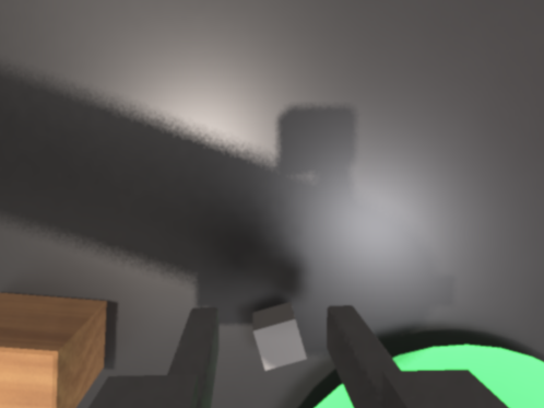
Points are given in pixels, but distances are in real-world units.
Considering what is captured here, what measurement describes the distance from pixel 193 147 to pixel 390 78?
3.84 inches

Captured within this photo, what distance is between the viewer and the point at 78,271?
0.182 m

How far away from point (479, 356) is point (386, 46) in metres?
0.149

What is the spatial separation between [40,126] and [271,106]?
4.26 inches

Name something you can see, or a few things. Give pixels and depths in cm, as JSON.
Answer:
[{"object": "block", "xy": [9, 365], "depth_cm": 13.6}, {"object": "cube", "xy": [278, 336], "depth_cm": 17.2}]

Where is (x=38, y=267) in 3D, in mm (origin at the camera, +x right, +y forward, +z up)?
(-114, 181, -31)

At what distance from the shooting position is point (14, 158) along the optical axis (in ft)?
0.568

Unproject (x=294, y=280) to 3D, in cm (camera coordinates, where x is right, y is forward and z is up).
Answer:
(1.1, 18.9, -3.8)

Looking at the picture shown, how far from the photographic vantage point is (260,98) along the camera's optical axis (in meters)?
0.176

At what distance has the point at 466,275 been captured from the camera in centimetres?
19.3

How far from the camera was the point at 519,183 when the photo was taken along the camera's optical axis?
0.618 ft

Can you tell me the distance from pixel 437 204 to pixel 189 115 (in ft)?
0.414

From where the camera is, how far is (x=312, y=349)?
0.194 meters

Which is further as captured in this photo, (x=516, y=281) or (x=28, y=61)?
(x=516, y=281)

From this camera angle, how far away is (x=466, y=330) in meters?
0.197

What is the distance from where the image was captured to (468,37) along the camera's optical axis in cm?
17.7
